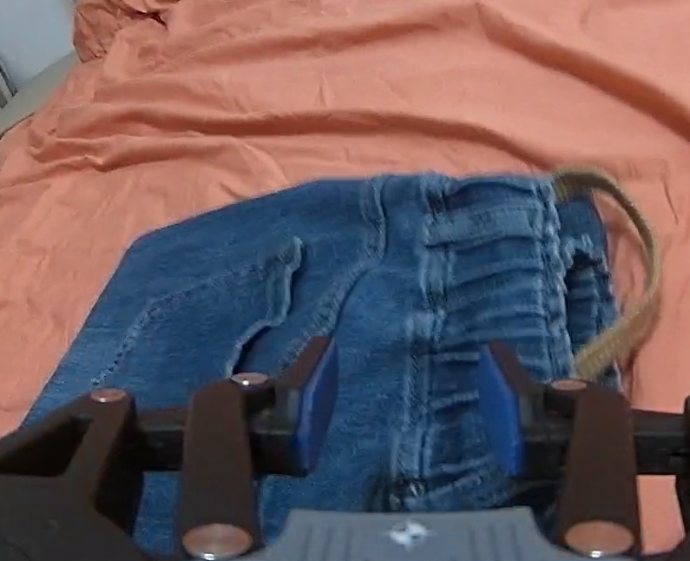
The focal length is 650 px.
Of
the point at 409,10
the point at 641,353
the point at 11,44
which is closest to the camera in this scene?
the point at 641,353

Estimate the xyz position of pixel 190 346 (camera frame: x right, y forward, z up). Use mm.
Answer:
(-82, 337, -36)

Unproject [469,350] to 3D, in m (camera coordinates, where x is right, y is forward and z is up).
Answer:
(0.046, 0.237, -0.026)

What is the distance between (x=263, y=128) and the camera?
0.538m

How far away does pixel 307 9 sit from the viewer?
0.681 m

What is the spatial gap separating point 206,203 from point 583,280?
329 mm

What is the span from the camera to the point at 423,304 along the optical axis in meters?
0.265

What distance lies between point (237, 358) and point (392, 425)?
4.00 inches

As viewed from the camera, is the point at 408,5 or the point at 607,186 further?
the point at 408,5

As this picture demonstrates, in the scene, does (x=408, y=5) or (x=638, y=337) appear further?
(x=408, y=5)

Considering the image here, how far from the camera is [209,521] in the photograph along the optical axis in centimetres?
6.5

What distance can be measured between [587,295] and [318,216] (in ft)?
0.480

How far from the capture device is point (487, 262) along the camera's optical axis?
10.25 inches

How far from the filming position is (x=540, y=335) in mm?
227

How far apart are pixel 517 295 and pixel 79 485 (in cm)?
20.1

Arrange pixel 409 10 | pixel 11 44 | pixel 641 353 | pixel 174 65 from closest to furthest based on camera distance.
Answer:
pixel 641 353 < pixel 409 10 < pixel 174 65 < pixel 11 44

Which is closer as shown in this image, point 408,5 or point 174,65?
point 408,5

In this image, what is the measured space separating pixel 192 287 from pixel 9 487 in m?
0.311

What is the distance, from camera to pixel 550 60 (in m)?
0.405

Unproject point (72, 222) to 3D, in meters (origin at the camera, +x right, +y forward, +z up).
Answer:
(-0.275, 0.609, 0.051)

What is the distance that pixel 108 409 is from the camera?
0.288 feet

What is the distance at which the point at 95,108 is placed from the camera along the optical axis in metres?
0.764

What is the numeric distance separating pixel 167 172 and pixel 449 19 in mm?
288
